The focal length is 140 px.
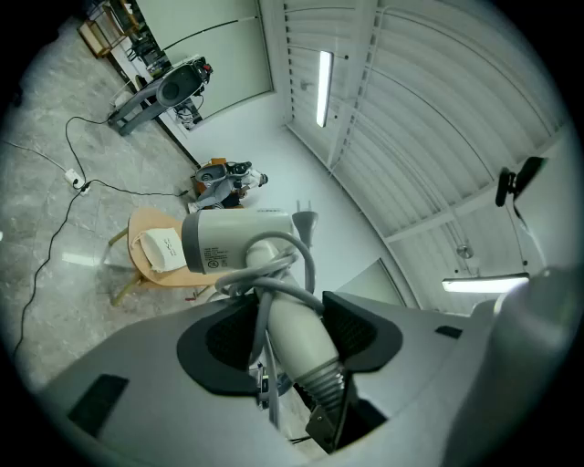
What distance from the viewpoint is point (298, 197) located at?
8.614ft

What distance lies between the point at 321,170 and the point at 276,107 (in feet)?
6.18

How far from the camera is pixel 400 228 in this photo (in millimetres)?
1940

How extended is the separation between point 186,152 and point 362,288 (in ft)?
14.97

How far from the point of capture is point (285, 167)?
2.83m

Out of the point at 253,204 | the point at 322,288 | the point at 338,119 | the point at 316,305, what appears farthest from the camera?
the point at 253,204

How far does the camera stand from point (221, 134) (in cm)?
252.8

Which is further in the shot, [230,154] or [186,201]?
[230,154]

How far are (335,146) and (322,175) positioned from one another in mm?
702

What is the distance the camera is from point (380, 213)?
2.20 metres

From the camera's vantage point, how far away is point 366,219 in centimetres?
243.9

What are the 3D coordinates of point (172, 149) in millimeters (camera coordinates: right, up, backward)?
(-2239, 1545, -1920)

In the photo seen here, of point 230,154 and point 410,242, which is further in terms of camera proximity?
point 230,154

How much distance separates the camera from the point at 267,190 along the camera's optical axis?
2.71m

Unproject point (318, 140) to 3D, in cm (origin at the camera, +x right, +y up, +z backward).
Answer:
(63.0, 198.4, -268.6)

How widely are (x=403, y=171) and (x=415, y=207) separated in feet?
1.69

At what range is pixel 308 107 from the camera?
2260mm

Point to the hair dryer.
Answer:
(240, 242)
